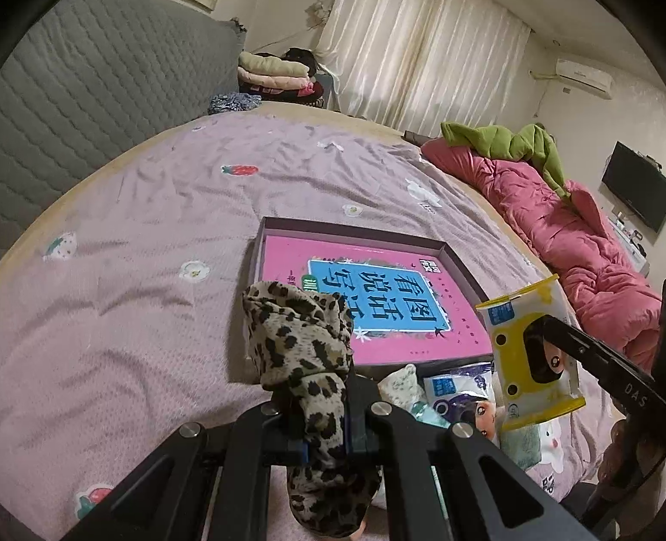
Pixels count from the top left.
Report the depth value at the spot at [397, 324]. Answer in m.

About 0.282 m from the camera.

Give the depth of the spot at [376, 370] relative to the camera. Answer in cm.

Roughly 19.8 cm from the viewpoint.

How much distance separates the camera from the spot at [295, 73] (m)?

Maybe 1.402 m.

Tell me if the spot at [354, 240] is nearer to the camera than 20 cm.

no

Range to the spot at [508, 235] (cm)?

68.3 cm, roughly.

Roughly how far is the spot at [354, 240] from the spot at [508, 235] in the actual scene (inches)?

Straight line: 23.3 in.

